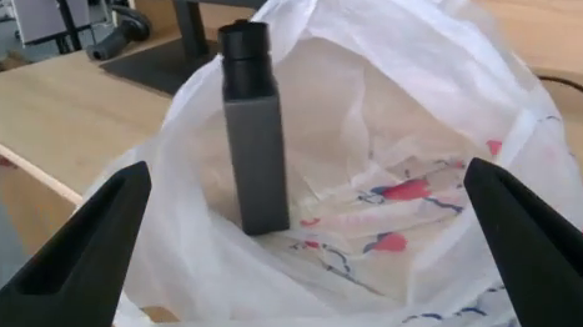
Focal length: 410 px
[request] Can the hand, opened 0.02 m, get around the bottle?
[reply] No.
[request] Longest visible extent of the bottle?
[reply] Approx. 0.143 m.
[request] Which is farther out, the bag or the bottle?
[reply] The bottle.
